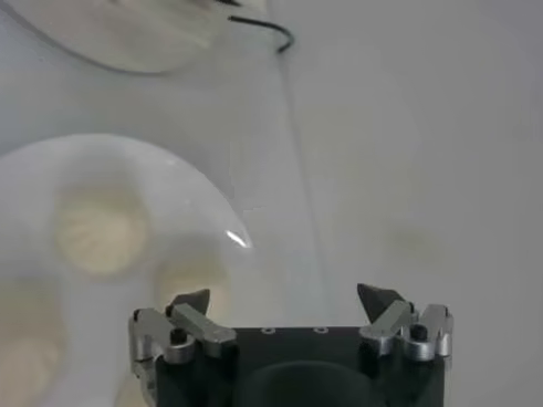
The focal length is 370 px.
Give the pixel coordinates of a plate.
Answer: [189, 188]
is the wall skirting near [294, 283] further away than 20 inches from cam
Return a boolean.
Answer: I can't answer that: there isn't a wall skirting in the photo.
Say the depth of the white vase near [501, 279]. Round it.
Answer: This photo doesn't show any white vase.
Distance of the baozi near [100, 229] from the lens? Round it.
Answer: approximately 13 inches
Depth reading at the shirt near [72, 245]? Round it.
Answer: This photo doesn't show any shirt.
If I'm looking through this camera, how far away is the spot at [529, 246]? Round it.
Answer: approximately 16 inches
